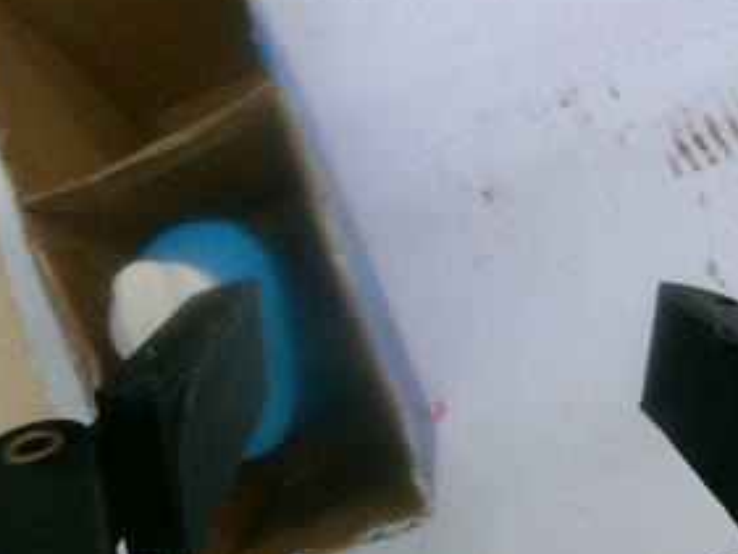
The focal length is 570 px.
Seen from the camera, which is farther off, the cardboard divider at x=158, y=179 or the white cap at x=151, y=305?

The farther one is the cardboard divider.

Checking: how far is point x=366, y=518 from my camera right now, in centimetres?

Close to 19.9 cm.

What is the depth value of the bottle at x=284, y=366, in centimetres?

It's about 19.8 cm away.

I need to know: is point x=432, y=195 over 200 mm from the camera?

Yes.

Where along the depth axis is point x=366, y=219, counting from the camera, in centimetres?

I'd estimate 35.5 cm.

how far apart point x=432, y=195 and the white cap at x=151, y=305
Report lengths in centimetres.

My estimate is 22.7 cm.

